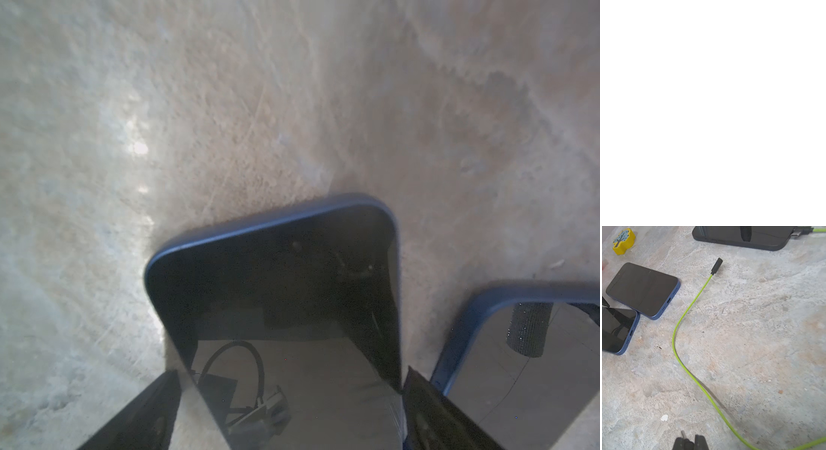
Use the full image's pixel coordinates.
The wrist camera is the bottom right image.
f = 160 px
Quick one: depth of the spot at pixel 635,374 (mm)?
197 mm, roughly.
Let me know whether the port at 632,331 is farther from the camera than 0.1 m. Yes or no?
yes
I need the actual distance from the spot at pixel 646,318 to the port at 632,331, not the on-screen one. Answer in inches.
Just about 1.1 in.
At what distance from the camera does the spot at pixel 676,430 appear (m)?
0.155 m or so.
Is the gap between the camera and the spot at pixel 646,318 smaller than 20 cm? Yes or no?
no
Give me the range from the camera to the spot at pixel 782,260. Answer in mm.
About 214 mm from the camera.
